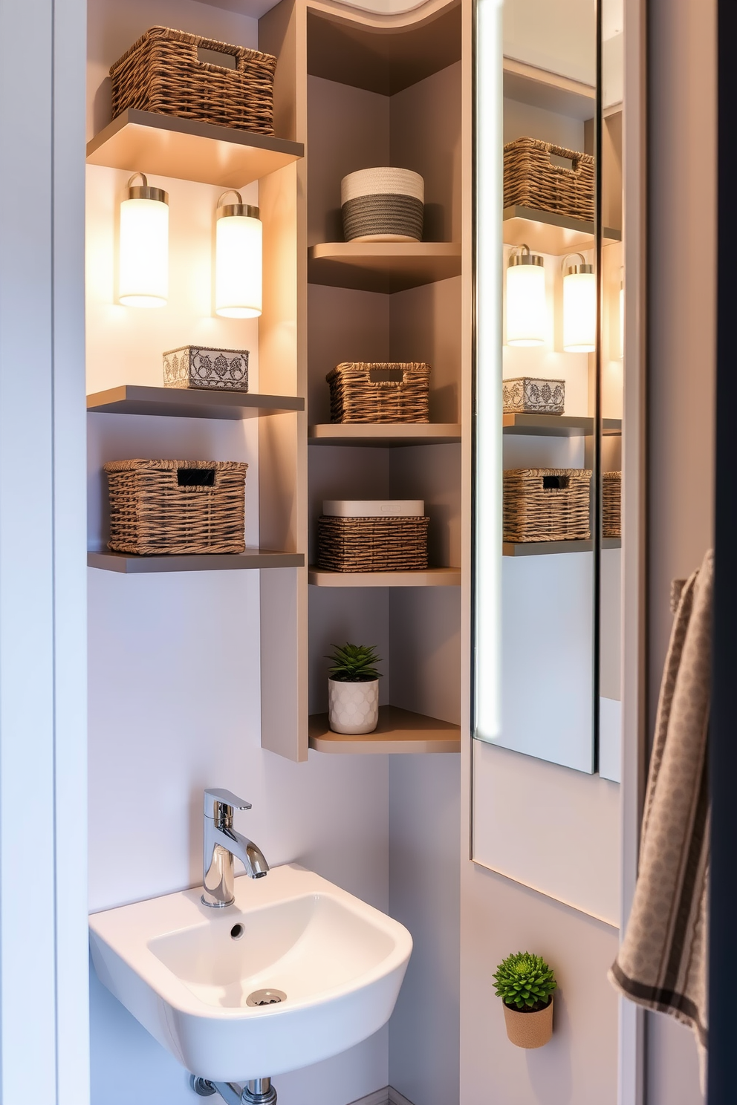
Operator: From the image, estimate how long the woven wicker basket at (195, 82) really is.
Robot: 0.22 m
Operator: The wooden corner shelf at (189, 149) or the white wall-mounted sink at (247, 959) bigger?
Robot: the white wall-mounted sink
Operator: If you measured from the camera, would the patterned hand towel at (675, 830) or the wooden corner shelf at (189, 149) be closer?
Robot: the patterned hand towel
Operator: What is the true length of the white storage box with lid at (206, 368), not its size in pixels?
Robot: 0.12 m
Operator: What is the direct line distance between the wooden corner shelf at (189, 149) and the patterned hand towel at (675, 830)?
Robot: 1.21 m
